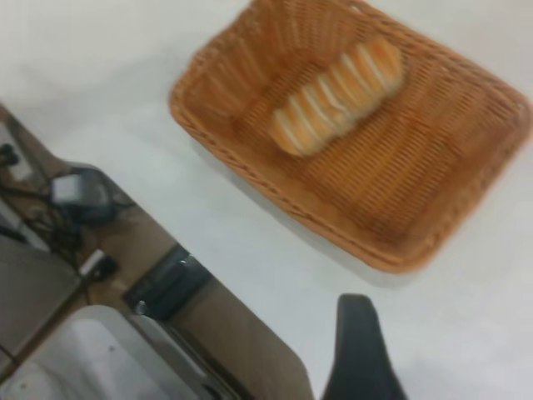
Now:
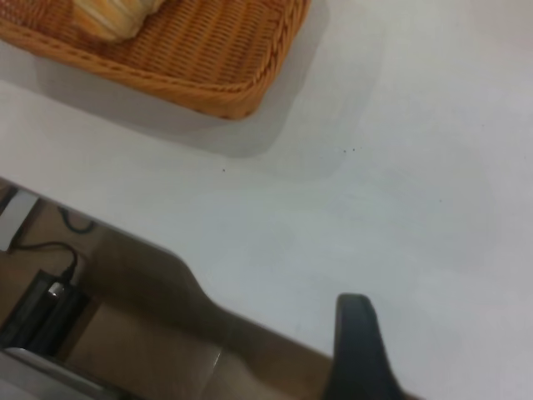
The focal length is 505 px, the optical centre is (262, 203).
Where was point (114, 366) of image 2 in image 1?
[219, 342]
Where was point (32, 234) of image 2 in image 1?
hidden
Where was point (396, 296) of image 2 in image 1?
out of view
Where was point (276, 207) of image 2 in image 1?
[401, 345]
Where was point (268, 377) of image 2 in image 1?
out of view
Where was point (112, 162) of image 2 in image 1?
[270, 257]
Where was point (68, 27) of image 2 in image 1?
[264, 126]
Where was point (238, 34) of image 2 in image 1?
[410, 171]
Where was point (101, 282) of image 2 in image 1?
hidden
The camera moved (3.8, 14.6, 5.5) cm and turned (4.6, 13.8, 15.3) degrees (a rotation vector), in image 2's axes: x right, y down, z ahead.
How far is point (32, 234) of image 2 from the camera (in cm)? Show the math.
In image 1: hidden, so can't triangulate
Estimated depth ≈ 128.1 cm
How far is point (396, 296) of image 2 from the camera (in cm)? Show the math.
In image 1: out of view, so can't triangulate
Estimated depth ≈ 40.8 cm
